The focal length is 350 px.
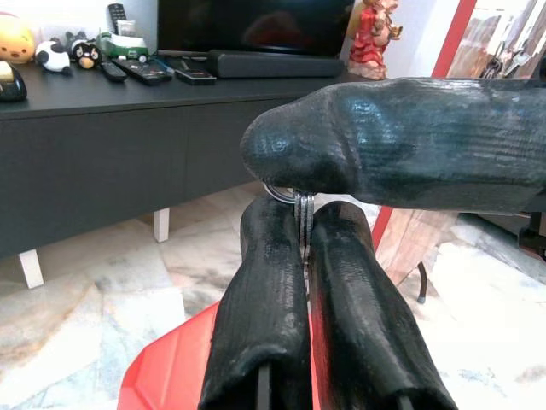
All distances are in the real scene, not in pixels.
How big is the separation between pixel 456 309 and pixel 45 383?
4.357 ft

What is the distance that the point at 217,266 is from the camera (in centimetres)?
120.3

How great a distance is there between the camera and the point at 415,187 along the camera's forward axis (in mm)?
70

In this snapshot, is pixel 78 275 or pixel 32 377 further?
pixel 78 275

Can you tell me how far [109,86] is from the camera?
866mm

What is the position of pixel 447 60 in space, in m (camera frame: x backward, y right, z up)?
(-0.443, 0.224, 0.191)

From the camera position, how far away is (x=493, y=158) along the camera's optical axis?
6.7cm

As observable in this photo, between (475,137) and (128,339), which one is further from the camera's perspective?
(128,339)

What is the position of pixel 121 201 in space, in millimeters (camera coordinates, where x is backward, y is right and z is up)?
(-922, -413, 16)

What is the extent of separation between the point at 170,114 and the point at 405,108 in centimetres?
90.6

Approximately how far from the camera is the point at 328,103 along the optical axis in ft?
0.23

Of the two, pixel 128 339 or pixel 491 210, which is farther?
pixel 128 339

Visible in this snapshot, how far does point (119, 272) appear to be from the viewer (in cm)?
108.7

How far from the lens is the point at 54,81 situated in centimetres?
82.0

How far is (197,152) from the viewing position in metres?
1.03

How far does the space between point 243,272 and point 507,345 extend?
1.49 metres

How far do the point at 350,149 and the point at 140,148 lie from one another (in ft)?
2.96

